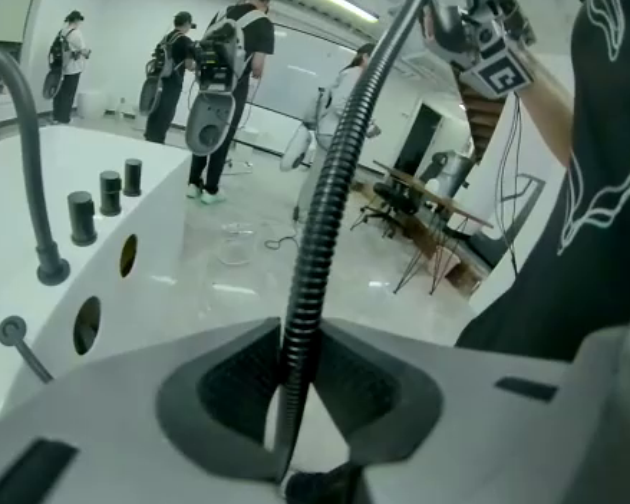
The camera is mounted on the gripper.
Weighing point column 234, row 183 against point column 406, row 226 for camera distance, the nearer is point column 234, row 183.
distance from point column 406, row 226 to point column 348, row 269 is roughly 4.6 ft
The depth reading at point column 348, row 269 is 5.1 ft.
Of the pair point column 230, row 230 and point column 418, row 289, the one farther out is point column 418, row 289.
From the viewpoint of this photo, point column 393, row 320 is 4.2 ft away.
